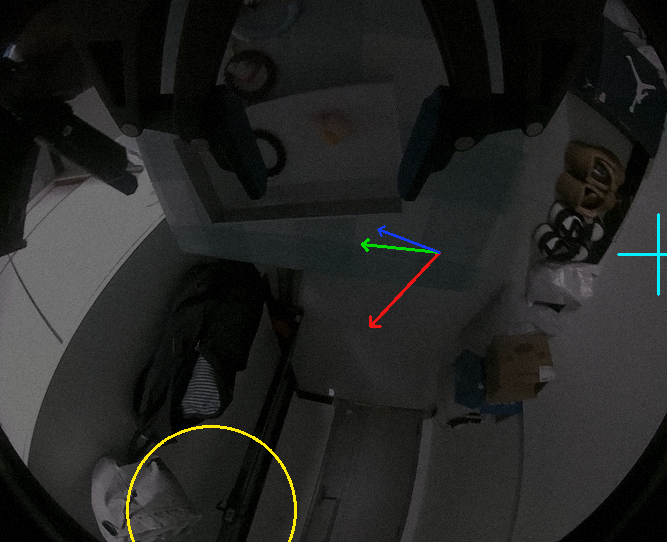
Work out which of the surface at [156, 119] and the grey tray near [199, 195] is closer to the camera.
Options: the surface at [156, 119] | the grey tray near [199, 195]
the surface at [156, 119]
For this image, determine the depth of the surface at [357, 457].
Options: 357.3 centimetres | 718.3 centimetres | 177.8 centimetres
177.8 centimetres
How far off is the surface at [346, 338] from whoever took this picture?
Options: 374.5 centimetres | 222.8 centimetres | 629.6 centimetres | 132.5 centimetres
132.5 centimetres
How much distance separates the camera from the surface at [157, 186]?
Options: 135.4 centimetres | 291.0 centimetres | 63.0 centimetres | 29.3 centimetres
29.3 centimetres
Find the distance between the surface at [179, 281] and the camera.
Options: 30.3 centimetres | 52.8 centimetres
52.8 centimetres
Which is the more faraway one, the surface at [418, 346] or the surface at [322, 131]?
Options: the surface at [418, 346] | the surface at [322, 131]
the surface at [418, 346]
